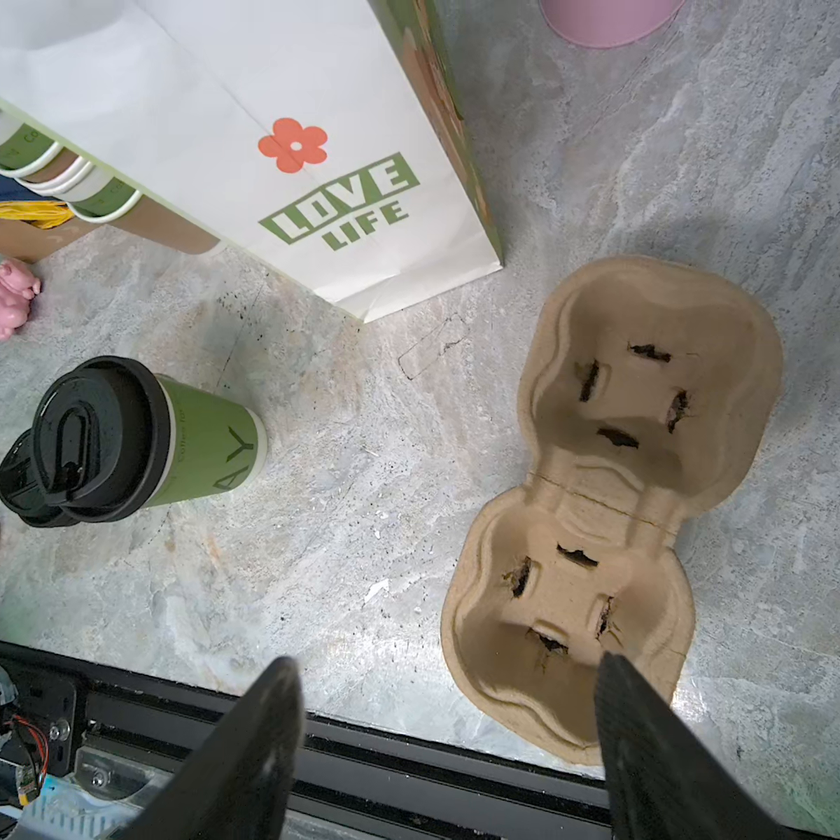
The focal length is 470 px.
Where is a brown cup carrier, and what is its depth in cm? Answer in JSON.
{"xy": [653, 365], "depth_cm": 25.2}
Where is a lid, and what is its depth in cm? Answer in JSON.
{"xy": [102, 415], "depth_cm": 25.3}
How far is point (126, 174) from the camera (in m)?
0.173
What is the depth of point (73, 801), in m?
0.378
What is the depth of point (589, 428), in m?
0.258
